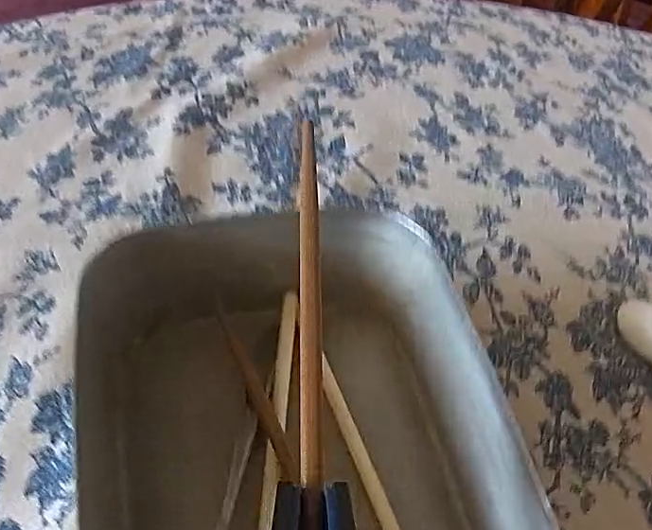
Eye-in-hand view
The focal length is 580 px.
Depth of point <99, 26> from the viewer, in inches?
18 in
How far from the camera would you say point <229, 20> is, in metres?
0.47 m
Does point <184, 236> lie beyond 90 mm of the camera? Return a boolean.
True
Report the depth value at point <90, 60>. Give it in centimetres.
41 cm
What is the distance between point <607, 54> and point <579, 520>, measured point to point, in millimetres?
518 mm
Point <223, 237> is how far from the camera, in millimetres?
207 mm
